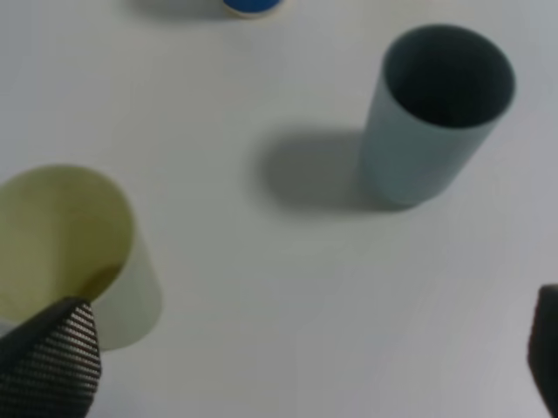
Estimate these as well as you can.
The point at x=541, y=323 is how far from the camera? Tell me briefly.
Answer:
It's about 12 centimetres away.
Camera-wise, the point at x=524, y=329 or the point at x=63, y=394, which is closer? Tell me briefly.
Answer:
The point at x=63, y=394 is the nearer one.
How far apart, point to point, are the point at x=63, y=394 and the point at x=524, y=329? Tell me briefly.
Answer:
27 centimetres or so.
